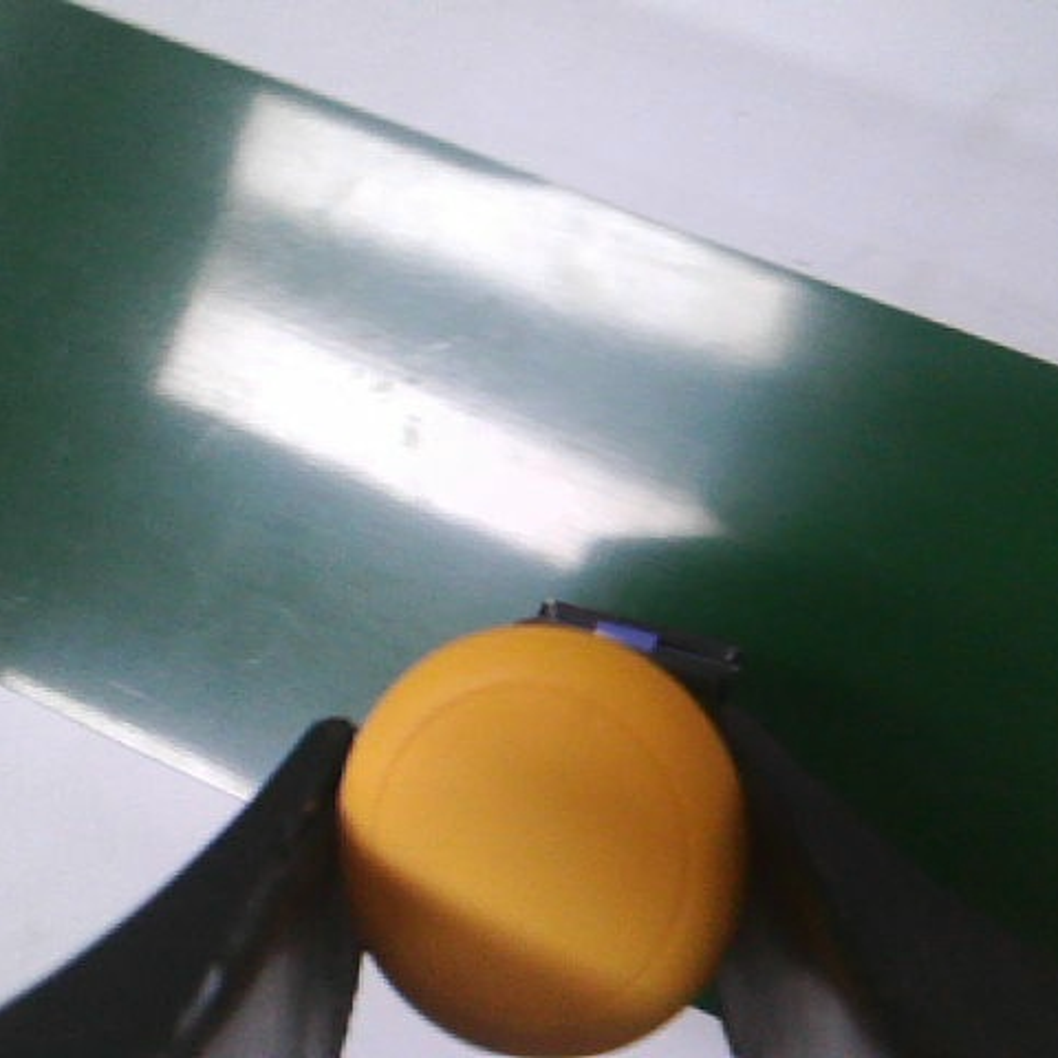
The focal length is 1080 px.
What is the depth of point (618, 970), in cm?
9.0
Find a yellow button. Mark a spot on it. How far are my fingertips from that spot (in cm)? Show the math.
Where the fingertips would meet: at (539, 798), depth ≈ 11.7 cm
Yellow button: at (543, 799), depth ≈ 9.3 cm
Ahead = object depth - fingertip depth = 9.3 - 11.7 = -2.4 cm
Right of the fingertips ≈ 0.0 cm
Down from the fingertips ≈ -0.6 cm
Straight-line distance = √(ahead² + right² + down²) = √((-2.4)² + 0.0² + (-0.6)²) = 2.5 cm
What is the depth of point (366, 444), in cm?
23.8
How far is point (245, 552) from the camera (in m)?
0.24
